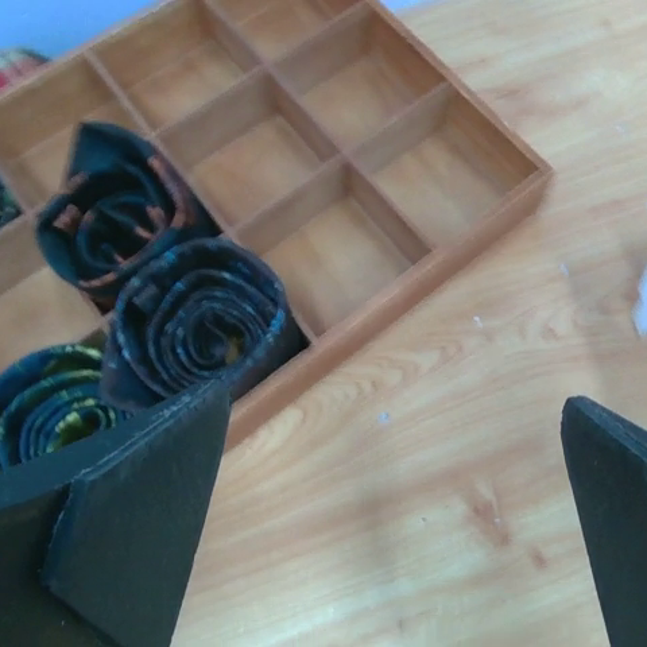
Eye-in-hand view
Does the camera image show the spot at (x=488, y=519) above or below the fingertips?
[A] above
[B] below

B

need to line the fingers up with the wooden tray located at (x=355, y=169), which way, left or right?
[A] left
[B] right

A

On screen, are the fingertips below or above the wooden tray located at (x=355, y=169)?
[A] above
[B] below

B

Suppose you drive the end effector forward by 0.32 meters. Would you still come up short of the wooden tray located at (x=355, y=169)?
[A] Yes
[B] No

B

